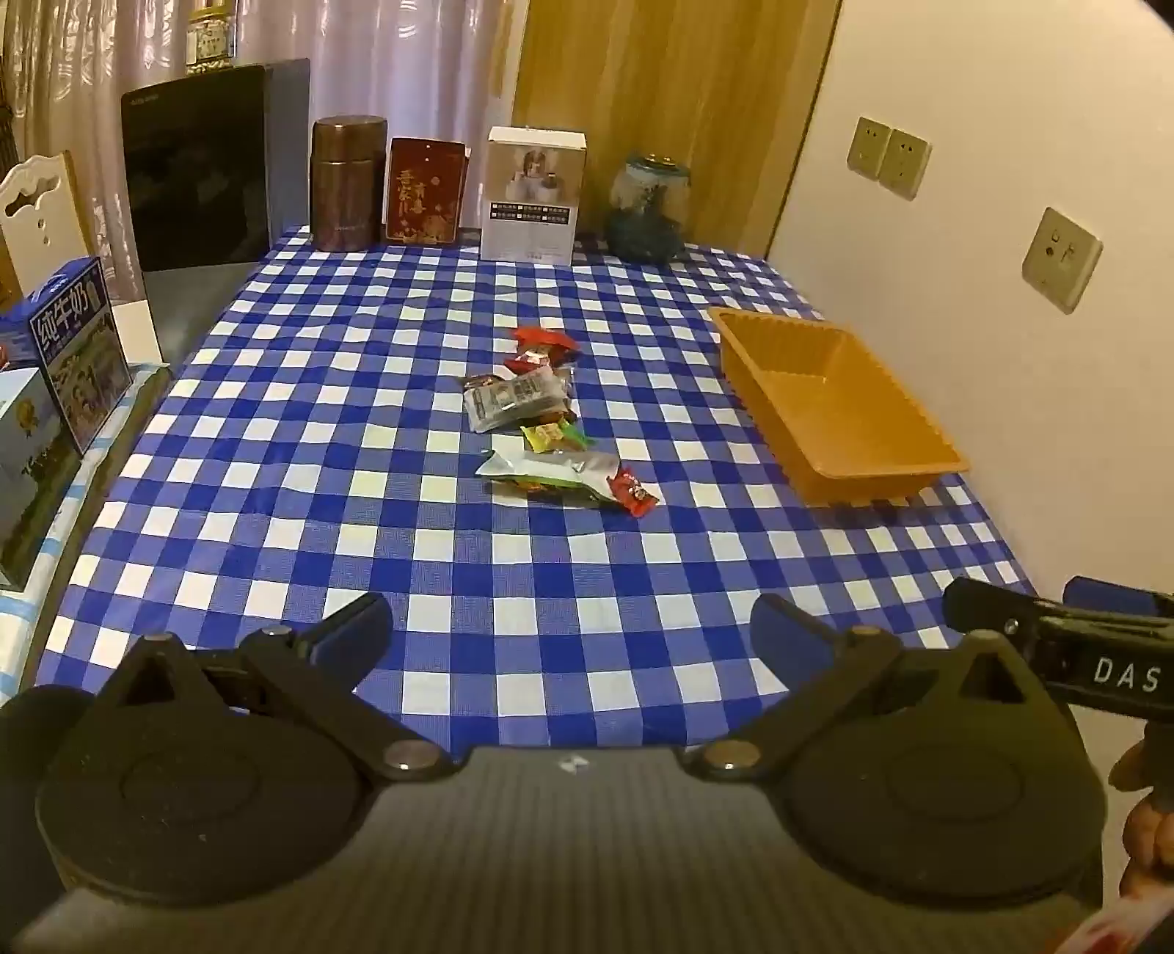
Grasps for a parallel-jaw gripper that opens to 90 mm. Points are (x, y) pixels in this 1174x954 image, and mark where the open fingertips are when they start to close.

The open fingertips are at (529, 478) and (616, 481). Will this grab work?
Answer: No

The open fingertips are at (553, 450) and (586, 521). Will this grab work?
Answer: Yes

